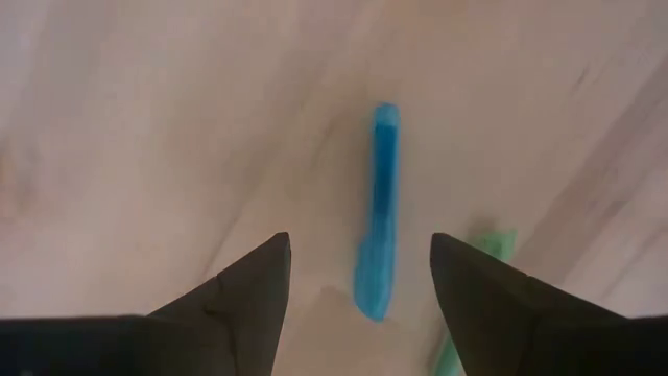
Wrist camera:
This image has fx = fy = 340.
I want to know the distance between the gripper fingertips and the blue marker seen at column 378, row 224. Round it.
around 0.03 meters
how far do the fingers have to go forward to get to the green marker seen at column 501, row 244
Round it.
around 0.04 meters
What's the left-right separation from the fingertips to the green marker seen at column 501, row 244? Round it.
0.07 meters right
